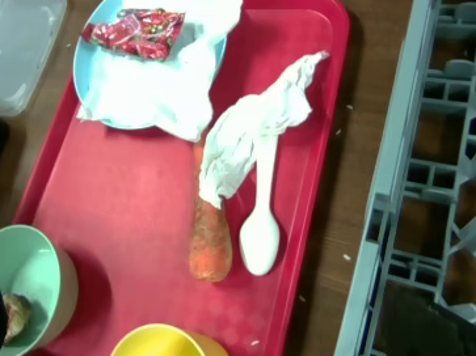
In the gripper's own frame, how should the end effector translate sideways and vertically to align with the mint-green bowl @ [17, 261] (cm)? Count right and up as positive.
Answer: (-17.7, -21.1)
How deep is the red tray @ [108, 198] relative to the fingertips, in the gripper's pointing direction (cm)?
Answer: 30.0
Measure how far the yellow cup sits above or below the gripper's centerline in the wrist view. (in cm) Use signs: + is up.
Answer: -19.3
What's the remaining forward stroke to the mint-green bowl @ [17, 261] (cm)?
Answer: 27.2
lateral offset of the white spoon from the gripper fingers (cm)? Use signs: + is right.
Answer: +5.7
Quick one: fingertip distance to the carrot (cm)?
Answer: 24.9
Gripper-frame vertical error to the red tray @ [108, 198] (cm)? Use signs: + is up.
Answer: -15.4
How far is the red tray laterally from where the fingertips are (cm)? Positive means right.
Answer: -8.5
